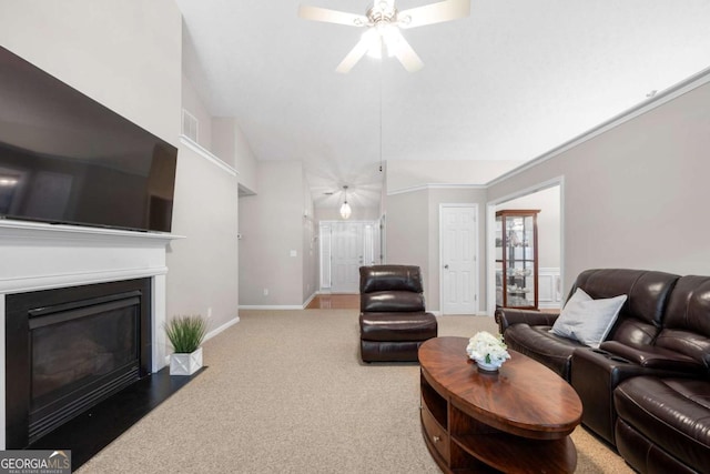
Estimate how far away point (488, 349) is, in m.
1.62
